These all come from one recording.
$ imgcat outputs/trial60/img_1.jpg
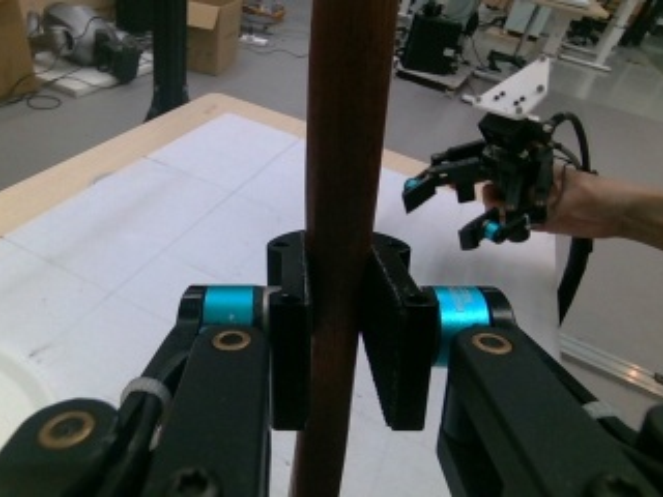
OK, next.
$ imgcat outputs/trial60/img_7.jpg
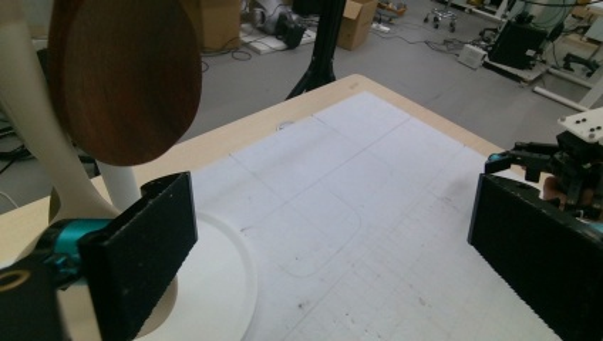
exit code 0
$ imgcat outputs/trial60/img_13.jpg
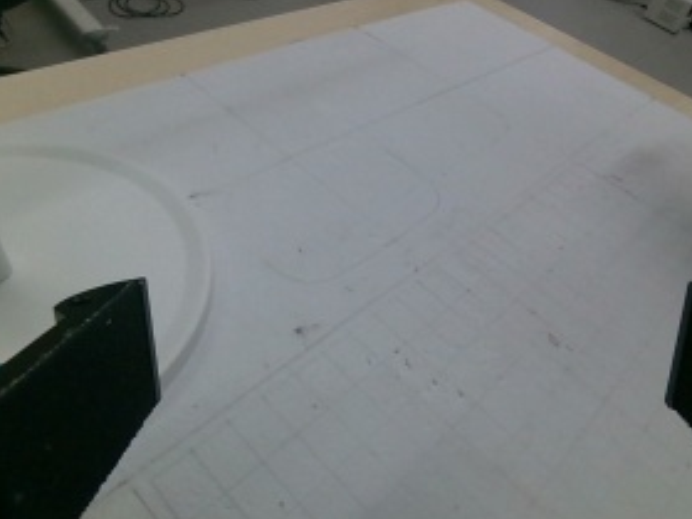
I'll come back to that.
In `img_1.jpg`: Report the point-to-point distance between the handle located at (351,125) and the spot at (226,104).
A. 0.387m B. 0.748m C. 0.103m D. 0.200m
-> B.
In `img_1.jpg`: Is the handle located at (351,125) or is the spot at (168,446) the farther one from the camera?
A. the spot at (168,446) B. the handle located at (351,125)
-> B.
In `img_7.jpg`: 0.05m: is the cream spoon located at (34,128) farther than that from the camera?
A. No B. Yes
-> B.
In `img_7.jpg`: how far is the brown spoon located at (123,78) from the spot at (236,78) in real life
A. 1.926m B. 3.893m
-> A.
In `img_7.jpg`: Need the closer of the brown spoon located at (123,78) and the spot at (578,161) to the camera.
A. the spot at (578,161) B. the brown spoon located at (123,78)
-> B.
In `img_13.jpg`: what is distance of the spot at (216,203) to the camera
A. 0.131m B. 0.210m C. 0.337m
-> C.
